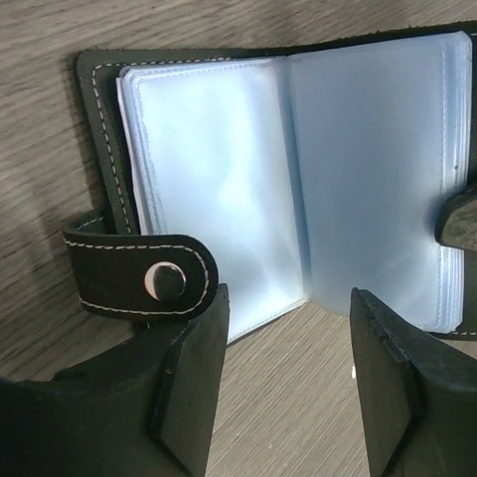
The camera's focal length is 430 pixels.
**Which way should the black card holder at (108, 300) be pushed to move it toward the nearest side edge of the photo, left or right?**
Left

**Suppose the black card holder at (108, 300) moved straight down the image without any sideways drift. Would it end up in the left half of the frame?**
Yes

